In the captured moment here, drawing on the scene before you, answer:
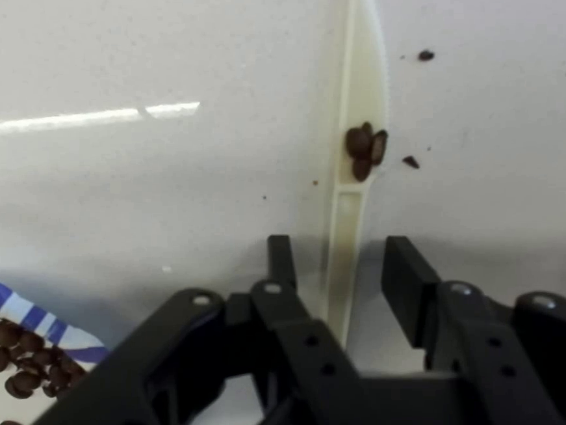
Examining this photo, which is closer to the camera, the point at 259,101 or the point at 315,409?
the point at 315,409

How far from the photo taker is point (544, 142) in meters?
0.17

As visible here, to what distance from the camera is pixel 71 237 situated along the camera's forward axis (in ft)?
0.54

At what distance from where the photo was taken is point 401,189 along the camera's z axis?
0.559ft

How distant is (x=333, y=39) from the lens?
0.493ft

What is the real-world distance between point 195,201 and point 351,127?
0.191ft

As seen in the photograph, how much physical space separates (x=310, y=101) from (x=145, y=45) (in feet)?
0.18

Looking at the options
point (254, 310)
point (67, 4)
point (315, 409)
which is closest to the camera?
point (315, 409)

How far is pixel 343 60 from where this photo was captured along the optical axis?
6.01 inches

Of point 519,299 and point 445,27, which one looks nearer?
point 519,299

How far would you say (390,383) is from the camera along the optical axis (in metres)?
0.10

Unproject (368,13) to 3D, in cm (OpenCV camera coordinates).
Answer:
(2.6, -6.1, 14.8)

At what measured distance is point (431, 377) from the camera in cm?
9.8

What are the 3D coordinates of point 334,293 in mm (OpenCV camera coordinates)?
(19, 31, 183)

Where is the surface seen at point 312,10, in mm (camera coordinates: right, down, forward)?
(9, -61, 147)

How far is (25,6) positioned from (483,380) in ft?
0.50

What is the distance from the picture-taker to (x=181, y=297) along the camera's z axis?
11.7cm

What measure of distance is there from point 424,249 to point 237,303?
0.08 meters

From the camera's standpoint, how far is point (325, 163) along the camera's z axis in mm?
164

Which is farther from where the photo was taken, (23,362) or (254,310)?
(23,362)

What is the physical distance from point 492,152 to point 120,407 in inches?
5.63

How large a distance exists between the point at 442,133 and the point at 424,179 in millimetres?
17

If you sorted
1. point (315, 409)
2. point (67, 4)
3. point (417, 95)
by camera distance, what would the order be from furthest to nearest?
point (417, 95)
point (67, 4)
point (315, 409)
